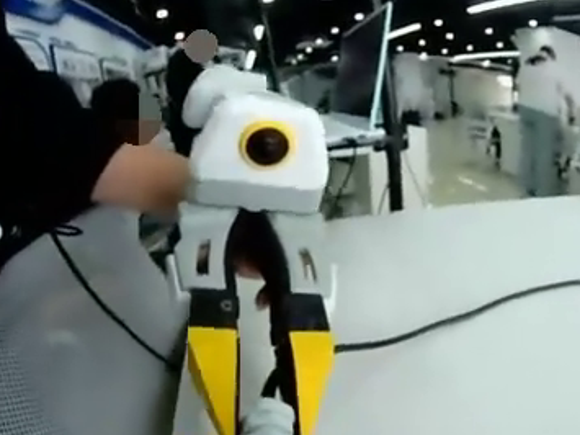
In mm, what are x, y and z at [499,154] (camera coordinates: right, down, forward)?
(2407, -818, 3447)

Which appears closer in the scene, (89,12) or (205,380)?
(205,380)

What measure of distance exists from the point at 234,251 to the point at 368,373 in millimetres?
168

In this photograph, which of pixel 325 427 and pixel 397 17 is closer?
pixel 325 427

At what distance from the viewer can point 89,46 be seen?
2.299m

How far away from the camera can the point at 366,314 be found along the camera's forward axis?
360 mm

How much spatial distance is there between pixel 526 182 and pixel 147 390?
11.547ft

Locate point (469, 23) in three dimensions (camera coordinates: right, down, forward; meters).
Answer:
(2.574, -2.851, 3.892)

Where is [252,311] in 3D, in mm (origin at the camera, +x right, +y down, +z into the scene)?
(-43, 108, 388)

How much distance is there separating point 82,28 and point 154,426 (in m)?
3.092

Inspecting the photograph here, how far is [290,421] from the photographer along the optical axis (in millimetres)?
111

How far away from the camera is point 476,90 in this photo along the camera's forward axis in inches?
167.45

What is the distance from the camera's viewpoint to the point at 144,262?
0.380 meters

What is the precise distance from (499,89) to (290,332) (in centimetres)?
518.5

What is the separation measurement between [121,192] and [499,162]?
4132 mm

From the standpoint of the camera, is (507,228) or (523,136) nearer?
(507,228)

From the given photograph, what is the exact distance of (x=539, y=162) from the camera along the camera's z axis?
2.554 meters

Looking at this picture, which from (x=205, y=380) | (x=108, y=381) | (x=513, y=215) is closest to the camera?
(x=205, y=380)

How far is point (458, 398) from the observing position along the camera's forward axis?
233 mm

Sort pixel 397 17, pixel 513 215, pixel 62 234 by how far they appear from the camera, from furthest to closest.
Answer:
pixel 397 17 > pixel 513 215 > pixel 62 234

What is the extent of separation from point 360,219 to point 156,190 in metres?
0.418

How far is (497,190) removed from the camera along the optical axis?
2.970 meters

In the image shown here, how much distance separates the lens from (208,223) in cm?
19.0
